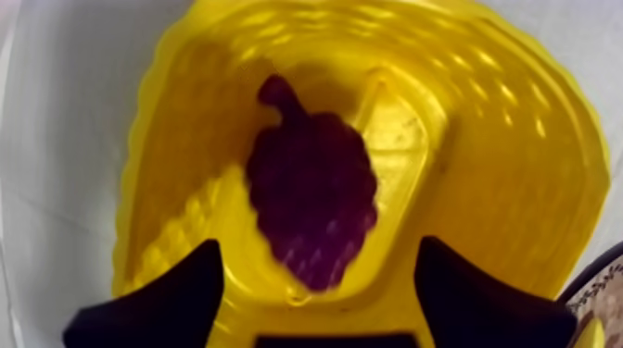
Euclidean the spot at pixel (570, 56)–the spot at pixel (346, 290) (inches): 9.7
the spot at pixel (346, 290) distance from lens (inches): 10.2
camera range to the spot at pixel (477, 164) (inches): 8.2
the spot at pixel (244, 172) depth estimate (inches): 8.7
